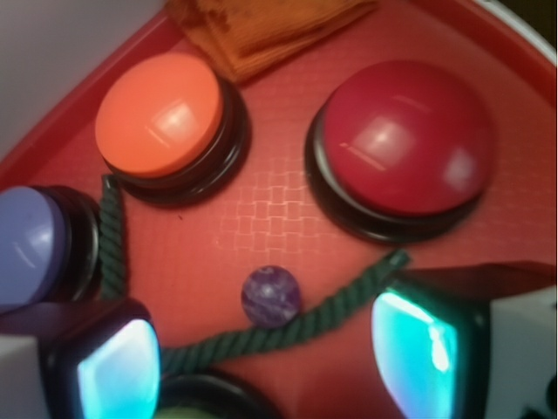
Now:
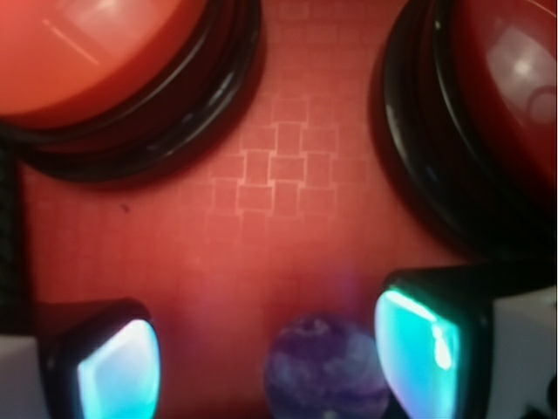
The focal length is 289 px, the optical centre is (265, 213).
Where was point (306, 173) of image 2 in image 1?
[272, 197]
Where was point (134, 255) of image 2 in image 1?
[184, 241]
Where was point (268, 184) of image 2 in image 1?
[252, 203]
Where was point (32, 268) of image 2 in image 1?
[128, 251]
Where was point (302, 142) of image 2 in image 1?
[269, 182]
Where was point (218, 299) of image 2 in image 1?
[226, 262]
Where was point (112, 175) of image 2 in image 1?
[176, 200]
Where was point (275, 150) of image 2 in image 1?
[256, 186]
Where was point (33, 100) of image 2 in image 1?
[147, 166]
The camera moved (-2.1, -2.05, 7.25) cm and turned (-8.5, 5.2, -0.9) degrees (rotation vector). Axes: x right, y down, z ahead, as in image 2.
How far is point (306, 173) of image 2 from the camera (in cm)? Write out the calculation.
Match in image 1: (272, 197)
Lens distortion: small
With the camera's turn undone = (272, 197) rotated by (8.5, -5.2, 0.9) degrees = (246, 153)
Shift in x = 246 − 306 = -60 px
Pixels from centre = 246 − 265 = -19 px
Depth = (focal length × move right − pixels from centre × move ahead) / shift = (289 × (-2.1) − (-19) × 7.25) / (-60) = (-606.9 − (-137.75)) / (-60) = -469.15 / (-60) = 7.8 cm
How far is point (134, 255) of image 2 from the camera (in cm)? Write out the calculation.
Match in image 1: (184, 241)
Lens distortion: small
With the camera's turn undone = (184, 241) rotated by (8.5, -5.2, 0.9) degrees = (155, 197)
Shift in y = 197 − 255 = -58 px
Pixels from centre = 197 − 213 = -16 px
Depth = (focal length × move down − pixels from centre × move ahead) / shift = (289 × (-2.05) − (-16) × 7.25) / (-58) = (-592.45 − (-116)) / (-58) = -476.45 / (-58) = 8.2 cm
